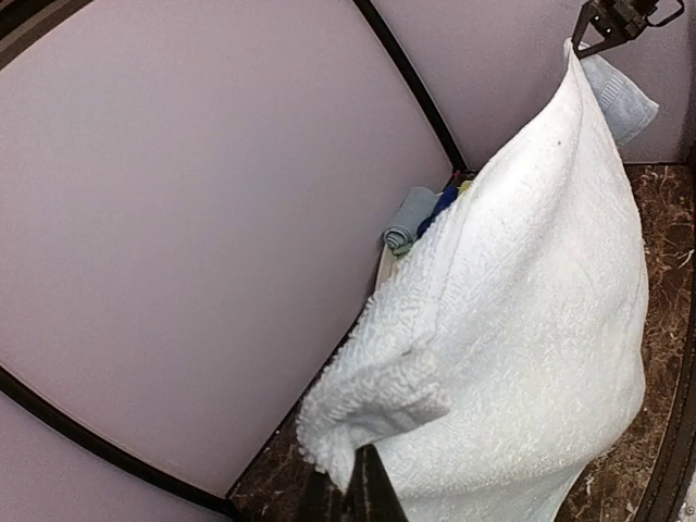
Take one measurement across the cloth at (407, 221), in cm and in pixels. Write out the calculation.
Real span: about 18.0 cm
Endpoints: (392, 249), (427, 188)
Span in pixels = sqrt((427 - 392)^2 + (249 - 188)^2) = 70 px
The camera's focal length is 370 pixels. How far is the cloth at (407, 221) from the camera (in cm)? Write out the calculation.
Distance from the camera = focal length * real span / span in pixels = 370 * 18.0 / 70 = 95.1 cm
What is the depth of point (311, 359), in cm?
86.7
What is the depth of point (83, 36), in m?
0.495
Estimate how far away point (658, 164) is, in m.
0.629
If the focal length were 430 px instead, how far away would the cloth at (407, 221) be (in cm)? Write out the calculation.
Distance from the camera = focal length * real span / span in pixels = 430 * 18.0 / 70 = 110.6 cm
